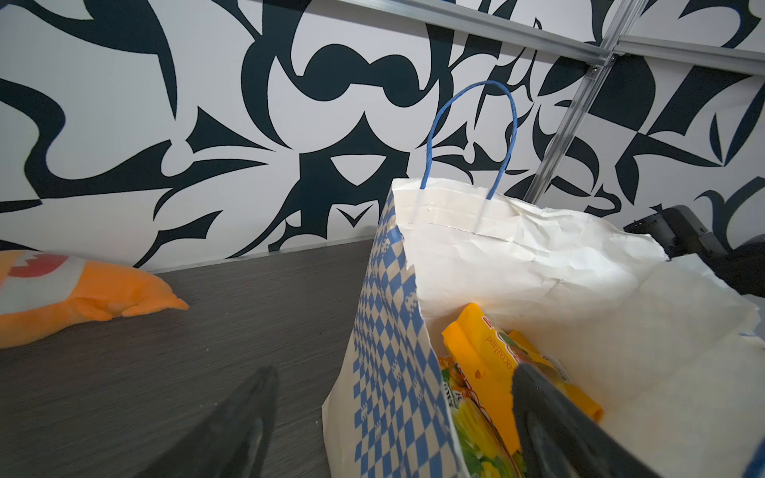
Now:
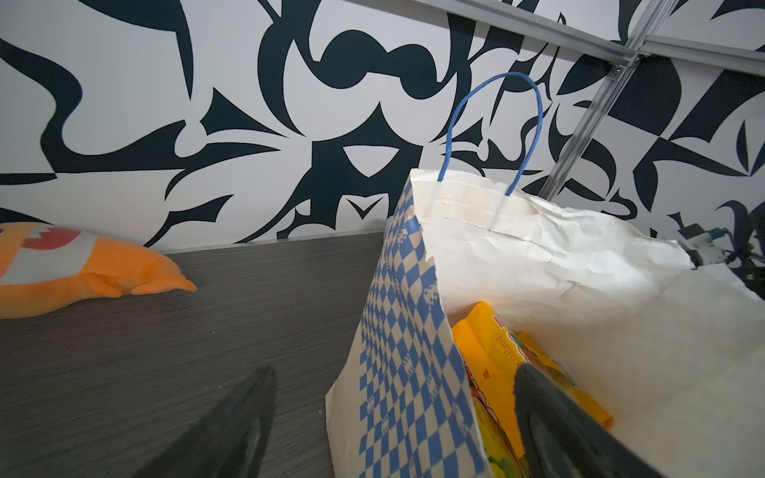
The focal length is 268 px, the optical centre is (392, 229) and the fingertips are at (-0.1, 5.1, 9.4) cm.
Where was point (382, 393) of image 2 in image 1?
[374, 399]
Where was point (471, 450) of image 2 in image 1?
[452, 449]
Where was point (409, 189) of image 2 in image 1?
[391, 199]
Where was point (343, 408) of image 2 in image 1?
[339, 417]
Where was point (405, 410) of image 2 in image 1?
[395, 415]
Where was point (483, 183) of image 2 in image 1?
[464, 188]
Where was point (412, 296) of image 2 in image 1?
[395, 304]
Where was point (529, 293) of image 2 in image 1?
[516, 292]
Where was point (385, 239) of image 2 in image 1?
[372, 248]
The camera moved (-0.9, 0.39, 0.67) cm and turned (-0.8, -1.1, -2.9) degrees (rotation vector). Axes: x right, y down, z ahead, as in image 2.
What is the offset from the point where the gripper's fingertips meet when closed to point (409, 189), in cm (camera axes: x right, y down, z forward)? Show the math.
Same point in image 1: (391, 199)
Lens distortion: small
Corrected for the turn = (391, 199) rotated by (0.8, 1.1, 2.9) degrees = (398, 195)
Parallax in x = 398 − 409 = -11 px
Pixels from centre = 398 − 392 = 6 px
Depth = (focal length × move right − pixels from centre × move ahead) ÷ parallax = (268 × (-0.9) − 6 × 0.67) ÷ (-11) = (-241.2 − 4.02) ÷ (-11) = -245.22 ÷ (-11) = 22.3 cm
Right of the camera ≈ 1.4 cm
Down from the camera ≈ -3.1 cm
Offset = (right, down, depth) − fingertips = (1.4, -3.1, 22.3) − (-0.1, 5.1, 9.4) = (1.5, -8.2, 12.9) cm
If I closed now, would that point be between the fingertips? no
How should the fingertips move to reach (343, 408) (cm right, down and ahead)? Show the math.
Same point in image 1: (339, 417)
Lens distortion: small
Corrected for the turn = (339, 417) rotated by (0.8, 1.1, 2.9) degrees = (336, 408)
Parallax in x = 336 − 343 = -7 px, too small to triangulate
Depth by eye ≈ 26.1 cm
Right of the camera ≈ -4.8 cm
Down from the camera ≈ 16.4 cm
Offset = (right, down, depth) − fingertips = (-4.8, 16.4, 26.1) − (-0.1, 5.1, 9.4) = (-4.7, 11.3, 16.7) cm
If I closed now, would that point be between the fingertips? no
